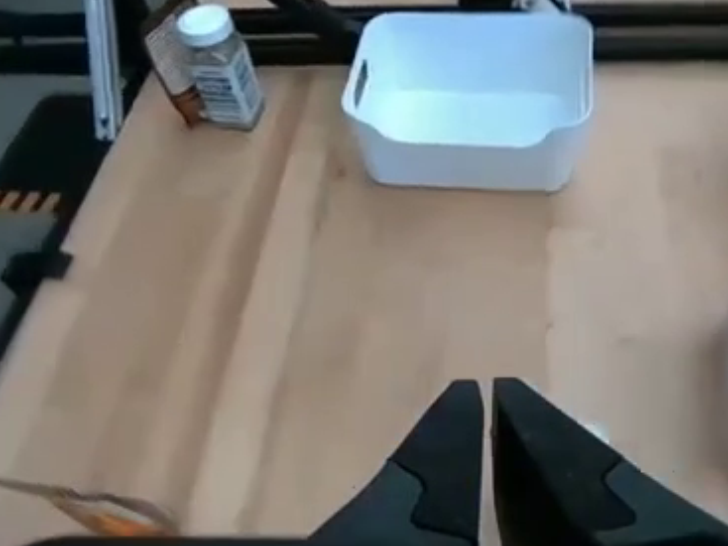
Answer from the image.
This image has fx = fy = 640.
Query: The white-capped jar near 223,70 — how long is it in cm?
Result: That's around 11.0 cm.
